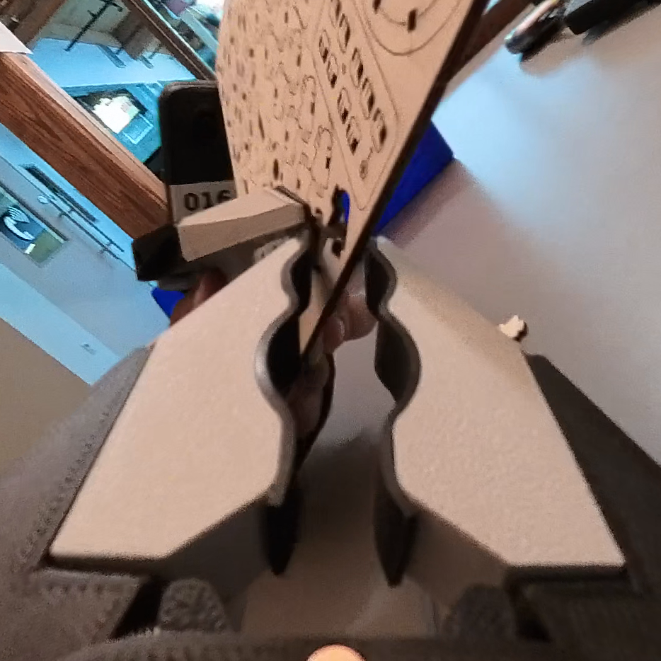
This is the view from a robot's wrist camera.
how far past the surface at (160, 344) is the surface at (80, 156), depth-wise
1: 174.5 cm
2: 335.0 cm
3: 643.1 cm
1
Which is the far one, the surface at (458, 327) or the surface at (81, 318)?
1: the surface at (81, 318)
2: the surface at (458, 327)
1
Determine the distance from the surface at (81, 318) to the surface at (463, 541).
1: 900.0 cm
2: 1611.9 cm
3: 502.6 cm
3
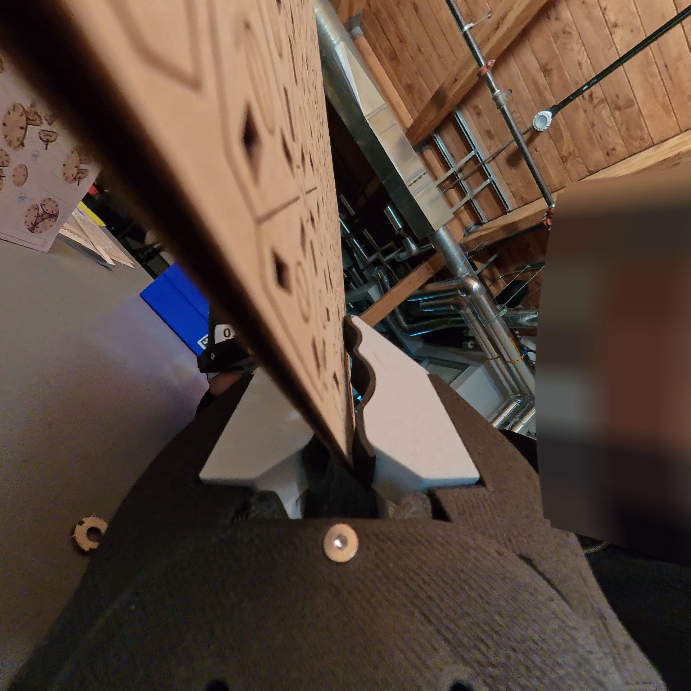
how far past the surface at (285, 551) is the surface at (30, 124), depth-wise
1: 16.7 cm
2: 7.9 cm
1
Which is the far one, the surface at (482, 628) or the surface at (498, 362)?
1: the surface at (482, 628)
2: the surface at (498, 362)
2
Determine the distance from the surface at (192, 573) to the surface at (482, 628).
1: 1.0 cm
2: 2.1 cm
3: 4.4 cm
4: 0.5 cm
3
